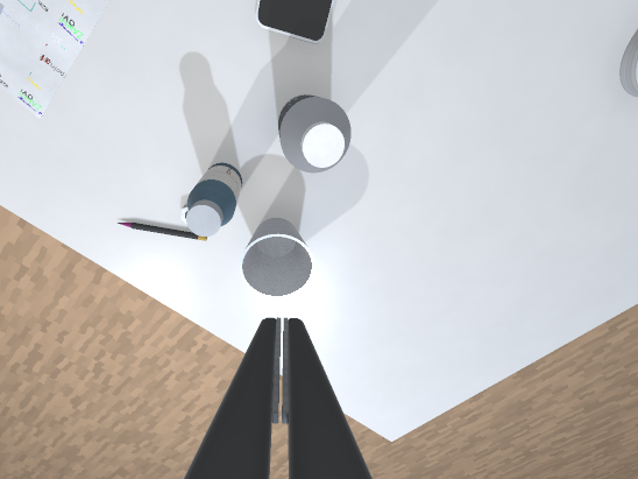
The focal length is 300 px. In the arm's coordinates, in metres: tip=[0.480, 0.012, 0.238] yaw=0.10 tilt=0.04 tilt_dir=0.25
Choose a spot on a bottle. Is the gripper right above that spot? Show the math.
Bottle: at (318, 136)
Going straight down, the gripper lands at: (274, 155)
Offset right in the picture ≈ 0.029 m
Offset up in the picture ≈ 0.041 m
Picture right, in the arm's axes = (cos(yaw), sin(yaw)) = (cos(0.10), sin(0.10)) = (0.995, 0.100)
Picture up, in the arm's axes = (-sin(yaw), cos(yaw)) = (-0.100, 0.995)
Move = offset right · picture right + offset up · picture up = 0.029 · (0.995, 0.100) + 0.041 · (-0.100, 0.995) = (0.025, 0.044) m
Target = tip + move = (0.480, 0.012) + (0.025, 0.044) = (0.505, 0.056) m
Distance to move = √(0.025² + 0.044²) = 0.051 m
Lined up (within 0.02 m)? 0.051 ≥ 0.02, so no
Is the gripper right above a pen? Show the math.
Pen: at (163, 231)
Going straight down, the gripper lands at: (274, 155)
Offset right in the picture ≈ -0.145 m
Offset up in the picture ≈ -0.095 m
Picture right, in the arm's axes = (cos(yaw), sin(yaw)) = (cos(0.10), sin(0.10)) = (0.995, 0.100)
Picture up, in the arm's axes = (-sin(yaw), cos(yaw)) = (-0.100, 0.995)
Move = offset right · picture right + offset up · picture up = -0.145 · (0.995, 0.100) + (-0.095) · (-0.100, 0.995) = (-0.135, -0.109) m
Target = tip + move = (0.480, 0.012) + (-0.135, -0.109) = (0.345, -0.097) m
Distance to move = √((-0.135)² + (-0.109)²) = 0.174 m
Lined up (within 0.02 m)? 0.174 ≥ 0.02, so no
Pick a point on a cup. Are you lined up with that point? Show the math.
Cup: at (276, 260)
Going straight down, the gripper lands at: (274, 155)
Offset right in the picture ≈ 0.002 m
Offset up in the picture ≈ -0.138 m
Picture right, in the arm's axes = (cos(yaw), sin(yaw)) = (cos(0.10), sin(0.10)) = (0.995, 0.100)
Picture up, in the arm's axes = (-sin(yaw), cos(yaw)) = (-0.100, 0.995)
Move = offset right · picture right + offset up · picture up = 0.002 · (0.995, 0.100) + (-0.138) · (-0.100, 0.995) = (0.016, -0.137) m
Target = tip + move = (0.480, 0.012) + (0.016, -0.137) = (0.496, -0.125) m
Distance to move = √(0.016² + (-0.137)²) = 0.138 m
Lined up (within 0.02 m)? 0.138 ≥ 0.02, so no
